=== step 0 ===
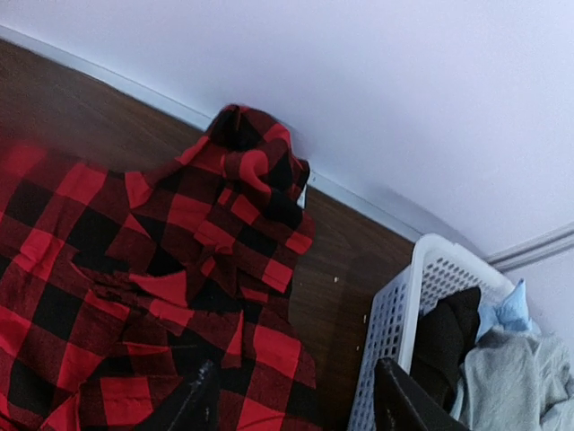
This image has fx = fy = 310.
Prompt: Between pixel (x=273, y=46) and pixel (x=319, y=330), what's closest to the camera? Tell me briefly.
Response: Closer: pixel (x=273, y=46)

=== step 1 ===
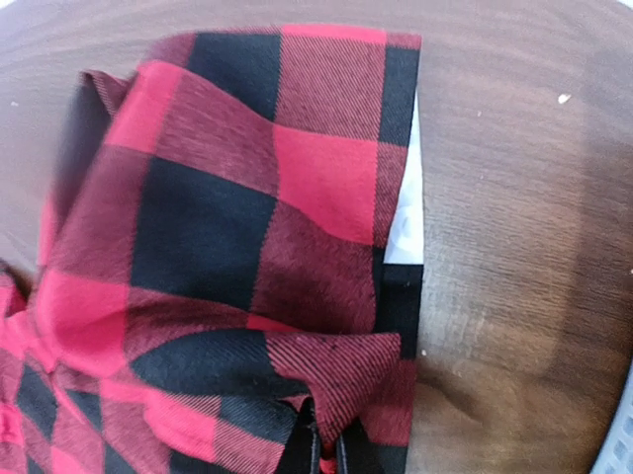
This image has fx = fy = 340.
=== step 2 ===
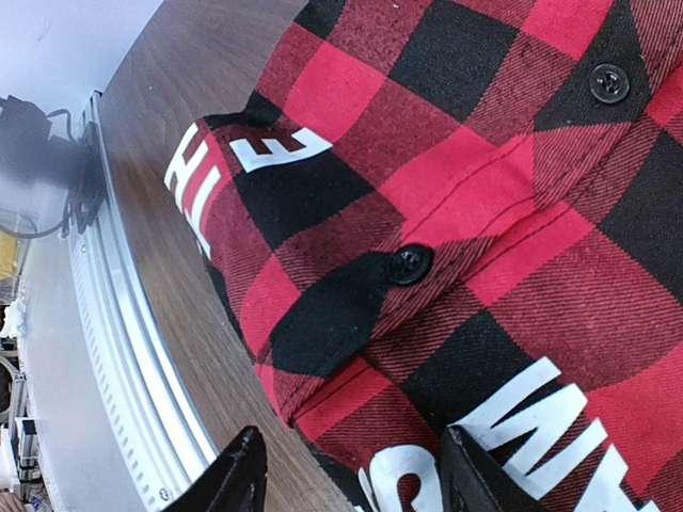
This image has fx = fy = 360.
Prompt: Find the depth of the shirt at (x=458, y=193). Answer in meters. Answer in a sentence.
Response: Its depth is about 0.095 m.

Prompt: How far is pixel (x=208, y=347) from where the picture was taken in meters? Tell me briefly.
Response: Depth: 0.202 m.

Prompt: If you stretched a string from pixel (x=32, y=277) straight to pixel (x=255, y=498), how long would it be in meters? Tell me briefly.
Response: Looks like 0.724 m.

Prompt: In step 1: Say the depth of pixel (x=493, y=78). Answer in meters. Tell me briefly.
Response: 0.119 m, roughly.

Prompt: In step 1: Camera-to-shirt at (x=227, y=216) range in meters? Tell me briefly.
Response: Estimated at 0.118 m.

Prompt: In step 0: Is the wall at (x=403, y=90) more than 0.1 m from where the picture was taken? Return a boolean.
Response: True

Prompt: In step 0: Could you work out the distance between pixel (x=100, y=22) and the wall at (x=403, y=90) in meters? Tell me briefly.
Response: About 0.340 m.

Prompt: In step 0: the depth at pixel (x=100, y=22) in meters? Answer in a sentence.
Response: It's 0.251 m away.

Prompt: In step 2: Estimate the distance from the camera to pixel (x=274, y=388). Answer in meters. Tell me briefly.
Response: Approximately 0.104 m.

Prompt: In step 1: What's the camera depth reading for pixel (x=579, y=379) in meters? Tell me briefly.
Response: 0.100 m from the camera.

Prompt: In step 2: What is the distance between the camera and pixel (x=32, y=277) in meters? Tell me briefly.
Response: Roughly 0.512 m from the viewpoint.

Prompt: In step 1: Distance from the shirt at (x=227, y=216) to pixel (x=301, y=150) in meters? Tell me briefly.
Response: About 0.037 m apart.

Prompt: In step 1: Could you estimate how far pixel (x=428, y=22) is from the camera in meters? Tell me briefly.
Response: 0.125 m, roughly.

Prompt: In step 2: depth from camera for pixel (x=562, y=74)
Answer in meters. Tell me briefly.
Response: Maybe 0.083 m.

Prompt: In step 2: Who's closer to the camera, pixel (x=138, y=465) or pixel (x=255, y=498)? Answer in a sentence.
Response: Pretty sure it's pixel (x=255, y=498).

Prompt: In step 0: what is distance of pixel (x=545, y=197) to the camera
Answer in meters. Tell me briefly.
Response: 0.313 m, roughly.

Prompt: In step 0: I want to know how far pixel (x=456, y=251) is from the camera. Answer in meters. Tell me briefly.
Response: Depth: 0.289 m.

